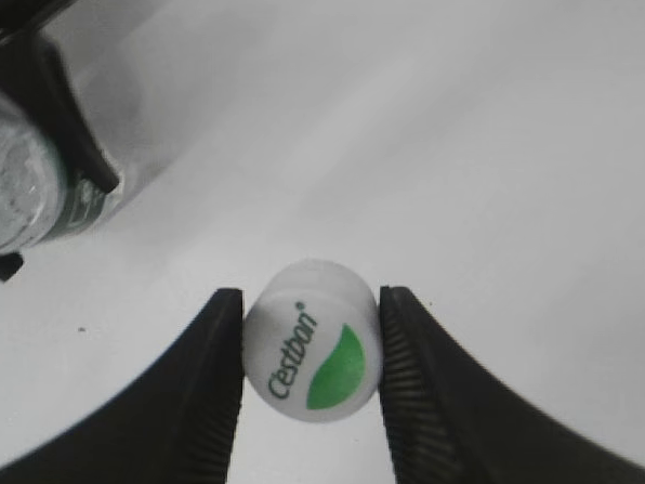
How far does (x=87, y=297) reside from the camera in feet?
1.008

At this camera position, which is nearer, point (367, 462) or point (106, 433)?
point (106, 433)

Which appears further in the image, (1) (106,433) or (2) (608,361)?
(2) (608,361)

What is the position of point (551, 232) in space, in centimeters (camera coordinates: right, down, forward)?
(13.4, -0.6, 31.5)

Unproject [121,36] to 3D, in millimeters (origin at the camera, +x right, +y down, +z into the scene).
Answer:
(-111, -113, 289)

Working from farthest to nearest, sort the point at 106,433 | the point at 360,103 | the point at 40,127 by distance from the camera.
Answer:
the point at 360,103
the point at 40,127
the point at 106,433

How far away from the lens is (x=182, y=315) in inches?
12.27

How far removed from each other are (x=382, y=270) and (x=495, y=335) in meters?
0.078

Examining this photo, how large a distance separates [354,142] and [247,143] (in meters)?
0.061

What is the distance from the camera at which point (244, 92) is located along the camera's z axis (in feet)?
0.973

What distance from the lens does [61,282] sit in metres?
0.305

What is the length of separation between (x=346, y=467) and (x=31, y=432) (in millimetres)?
185

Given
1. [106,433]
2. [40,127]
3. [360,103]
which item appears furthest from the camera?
[360,103]

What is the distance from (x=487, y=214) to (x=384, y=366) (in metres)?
0.222

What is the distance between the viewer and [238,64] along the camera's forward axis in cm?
29.4

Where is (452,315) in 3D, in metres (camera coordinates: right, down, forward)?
(0.077, 0.043, 0.318)

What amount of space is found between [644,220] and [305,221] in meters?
0.199

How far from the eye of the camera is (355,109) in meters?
0.301

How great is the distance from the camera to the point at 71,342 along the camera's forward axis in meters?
0.310

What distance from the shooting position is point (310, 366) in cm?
10.9

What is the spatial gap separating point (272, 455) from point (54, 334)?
145 millimetres

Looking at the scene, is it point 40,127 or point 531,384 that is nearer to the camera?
point 40,127

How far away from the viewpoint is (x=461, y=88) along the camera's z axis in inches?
11.89
